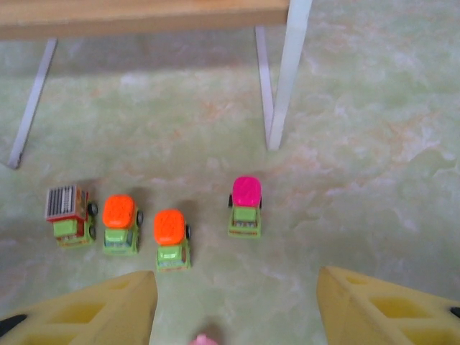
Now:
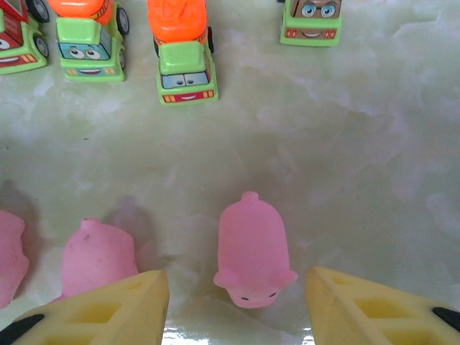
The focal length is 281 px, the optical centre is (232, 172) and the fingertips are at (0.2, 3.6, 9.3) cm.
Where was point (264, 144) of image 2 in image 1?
[216, 296]
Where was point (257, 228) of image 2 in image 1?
out of view
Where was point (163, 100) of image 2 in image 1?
[159, 270]
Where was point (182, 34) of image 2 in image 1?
[170, 241]
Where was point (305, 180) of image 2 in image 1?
[239, 320]
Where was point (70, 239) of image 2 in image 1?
out of view
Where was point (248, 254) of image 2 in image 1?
out of view
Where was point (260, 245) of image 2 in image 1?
out of view
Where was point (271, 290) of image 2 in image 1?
out of view
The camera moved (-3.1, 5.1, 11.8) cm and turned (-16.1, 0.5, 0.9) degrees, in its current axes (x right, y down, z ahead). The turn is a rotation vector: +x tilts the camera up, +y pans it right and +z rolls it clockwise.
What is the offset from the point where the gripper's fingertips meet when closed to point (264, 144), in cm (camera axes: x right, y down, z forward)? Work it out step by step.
Match in image 1: (216, 296)
Lens distortion: small
Without the rotation = (216, 296) rotated by (16.1, -0.5, -0.9) degrees = (216, 210)
Parallax in y = 210 − 144 = 66 px
Pixels from centre = 210 − 172 = 38 px
Depth = (focal length × move down − pixels from centre × move ahead) / parallax = (281 × 5.1 − 38 × 11.8) / 66 = (1433.1 − 448.4) / 66 = 984.7 / 66 = 14.9 cm
Right of the camera = (x − centre x) × depth / focal length = (264 − 232) × 14.9 / 281 = 1.7 cm
Down from the camera = (y − centre y) × depth / focal length = (144 − 172) × 14.9 / 281 = -1.5 cm
Offset = (right, down, depth) − fingertips = (1.7, -1.5, 14.9) − (0.2, 3.6, 9.3) = (1.5, -5.1, 5.6) cm
If I closed now, would that point be between the fingertips? no
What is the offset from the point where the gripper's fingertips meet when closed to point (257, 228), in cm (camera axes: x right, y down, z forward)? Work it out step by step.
Match in image 1: out of view, so can't triangulate
Depth by eye ≈ 11.2 cm
Right of the camera = (x − centre x) × depth / focal length = (257 − 232) × 11.2 / 281 = 1.0 cm
Down from the camera = (y − centre y) × depth / focal length = (228 − 172) × 11.2 / 281 = 2.2 cm
Offset = (right, down, depth) − fingertips = (1.0, 2.2, 11.2) − (0.2, 3.6, 9.3) = (0.8, -1.4, 1.9) cm
If I closed now, would that point be between the fingertips? no
